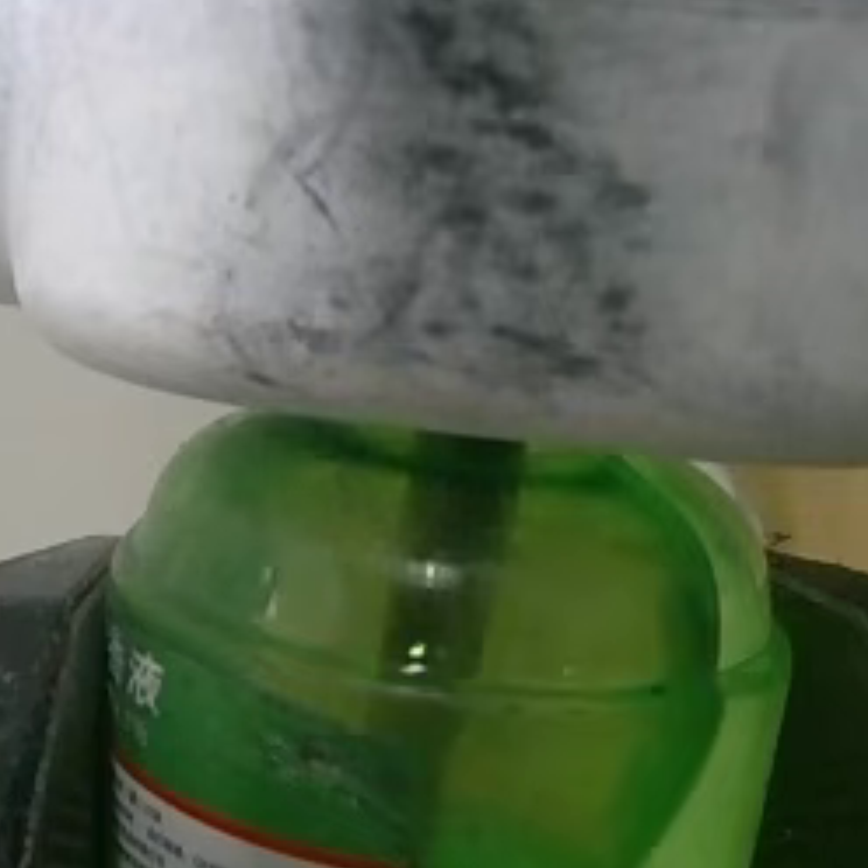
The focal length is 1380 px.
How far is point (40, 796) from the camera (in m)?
0.07
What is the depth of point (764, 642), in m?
0.08
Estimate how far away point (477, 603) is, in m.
0.07
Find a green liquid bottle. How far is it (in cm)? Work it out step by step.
Pixel: (421, 796)
Endpoints: (113, 733), (760, 808)
Size in the image = sqrt((760 - 113)^2 + (808 - 733)^2) = 651 px
True size ≈ 3.6 cm
Distance = focal length * true size / size in the image = 1380 * 3.6 / 651 = 7.6 cm
